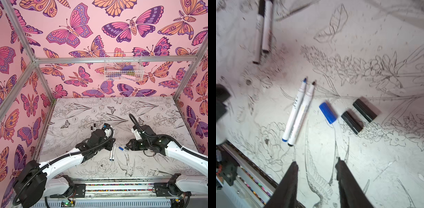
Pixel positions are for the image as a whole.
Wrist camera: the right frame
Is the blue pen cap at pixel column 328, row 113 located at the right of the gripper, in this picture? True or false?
True.
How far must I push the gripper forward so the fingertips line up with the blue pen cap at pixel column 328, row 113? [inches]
3.9 in.
